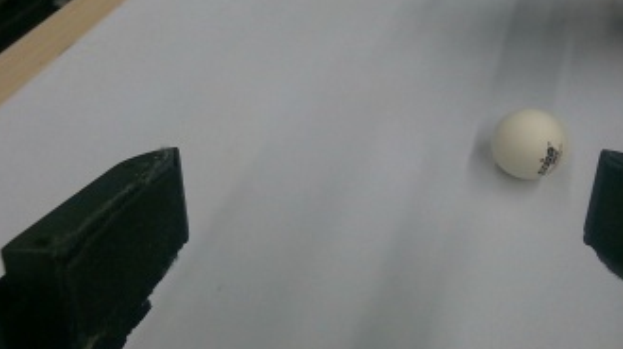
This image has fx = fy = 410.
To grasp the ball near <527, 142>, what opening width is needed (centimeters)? 3.9 cm.
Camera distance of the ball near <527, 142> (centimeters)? 21.8 cm.
